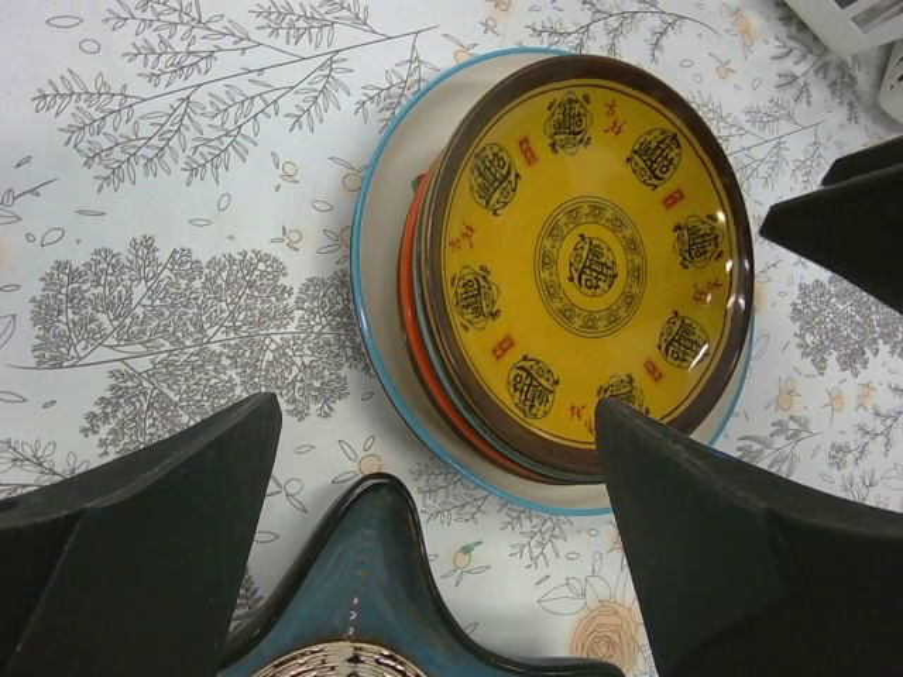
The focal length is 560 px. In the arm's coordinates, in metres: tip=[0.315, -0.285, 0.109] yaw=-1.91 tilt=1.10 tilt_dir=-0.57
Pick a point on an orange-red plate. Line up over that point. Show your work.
Orange-red plate: at (411, 295)
Where the gripper would land: (351, 420)
Gap right in the picture ≈ 0.004 m
Gap up in the picture ≈ 0.040 m
Picture right, in the arm's axes = (cos(yaw), sin(yaw)) = (cos(-1.91), sin(-1.91)) = (-0.333, -0.943)
Picture up, in the arm's axes = (-sin(yaw), cos(yaw)) = (0.943, -0.333)
Move = gap right * picture right + gap up * picture up = 0.004 * (-0.333, -0.943) + 0.040 * (0.943, -0.333) = (0.036, -0.017) m
New position = tip + move = (0.315, -0.285) + (0.036, -0.017) = (0.351, -0.302) m
Length of the move = sqrt(0.036^2 + (-0.017)^2) = 0.040 m
Already lined up (within 0.02 m)? 0.040 >= 0.02, so no
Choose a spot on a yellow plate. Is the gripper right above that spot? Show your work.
Yellow plate: at (593, 261)
Where the gripper would land: (351, 420)
Gap right in the picture ≈ 0.078 m
Gap up in the picture ≈ 0.061 m
Picture right, in the arm's axes = (cos(yaw), sin(yaw)) = (cos(-1.91), sin(-1.91)) = (-0.333, -0.943)
Picture up, in the arm's axes = (-sin(yaw), cos(yaw)) = (0.943, -0.333)
Move = gap right * picture right + gap up * picture up = 0.078 * (-0.333, -0.943) + 0.061 * (0.943, -0.333) = (0.032, -0.094) m
New position = tip + move = (0.315, -0.285) + (0.032, -0.094) = (0.347, -0.379) m
Length of the move = sqrt(0.032^2 + (-0.094)^2) = 0.099 m
Lined up (within 0.02 m)? 0.099 >= 0.02, so no
